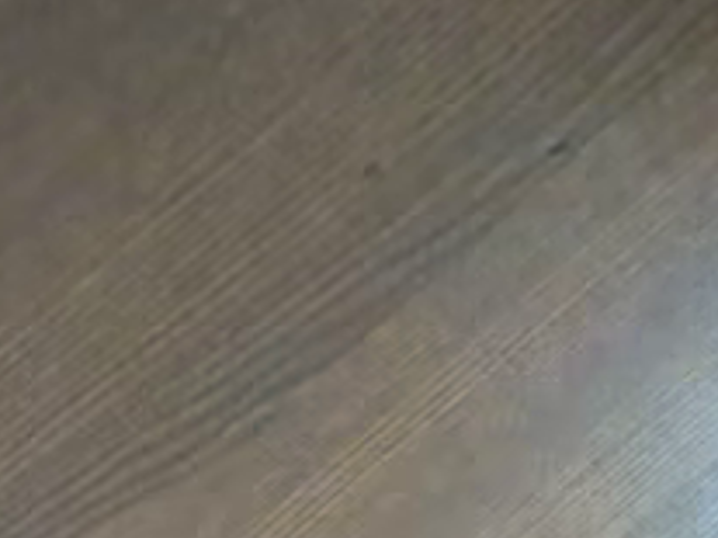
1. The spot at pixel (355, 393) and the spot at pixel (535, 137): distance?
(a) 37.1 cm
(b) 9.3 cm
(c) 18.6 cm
b
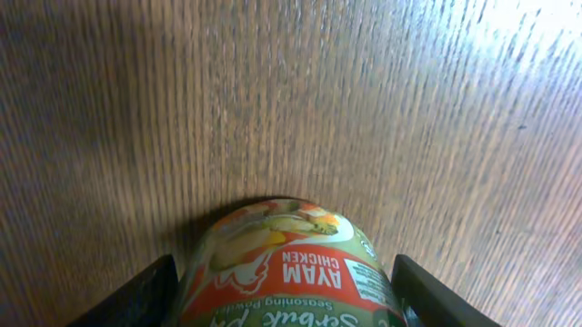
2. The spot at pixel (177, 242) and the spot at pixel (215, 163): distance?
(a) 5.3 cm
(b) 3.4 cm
b
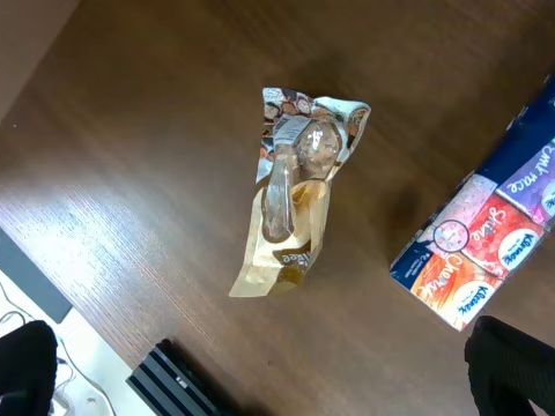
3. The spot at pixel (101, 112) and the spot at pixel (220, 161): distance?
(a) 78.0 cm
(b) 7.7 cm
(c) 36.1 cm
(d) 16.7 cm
d
